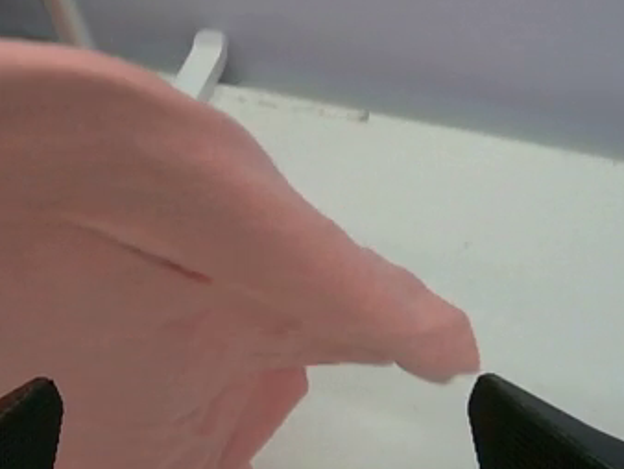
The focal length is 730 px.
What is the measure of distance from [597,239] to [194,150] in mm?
457

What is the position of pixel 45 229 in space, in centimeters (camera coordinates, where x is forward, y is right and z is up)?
(16.8, -6.3, 0.1)

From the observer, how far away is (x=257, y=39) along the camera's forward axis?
0.68 metres

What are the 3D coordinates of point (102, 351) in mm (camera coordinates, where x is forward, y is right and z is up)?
(198, -59, -33)

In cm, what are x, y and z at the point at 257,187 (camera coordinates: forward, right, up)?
(16.6, -1.2, 1.0)

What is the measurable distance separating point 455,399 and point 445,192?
0.587ft

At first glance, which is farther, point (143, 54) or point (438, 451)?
point (143, 54)

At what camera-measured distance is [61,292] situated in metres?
0.18

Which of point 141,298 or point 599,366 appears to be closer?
point 141,298

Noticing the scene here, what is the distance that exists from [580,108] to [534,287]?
0.583 ft

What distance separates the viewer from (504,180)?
0.59m

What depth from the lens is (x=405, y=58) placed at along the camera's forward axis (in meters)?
0.63

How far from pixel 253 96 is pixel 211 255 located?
50.8 cm

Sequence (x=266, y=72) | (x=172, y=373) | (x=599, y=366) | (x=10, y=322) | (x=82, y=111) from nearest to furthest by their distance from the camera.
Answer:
(x=82, y=111), (x=10, y=322), (x=172, y=373), (x=599, y=366), (x=266, y=72)

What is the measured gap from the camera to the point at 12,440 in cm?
11.7

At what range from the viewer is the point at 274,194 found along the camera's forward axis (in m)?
0.17

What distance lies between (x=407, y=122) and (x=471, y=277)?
0.547 ft

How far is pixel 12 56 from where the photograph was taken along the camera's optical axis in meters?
0.14

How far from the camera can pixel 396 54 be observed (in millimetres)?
634

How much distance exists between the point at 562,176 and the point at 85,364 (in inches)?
18.69

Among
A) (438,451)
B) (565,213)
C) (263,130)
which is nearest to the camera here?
(438,451)

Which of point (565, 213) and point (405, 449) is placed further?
point (565, 213)

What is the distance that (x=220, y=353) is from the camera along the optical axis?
0.21m
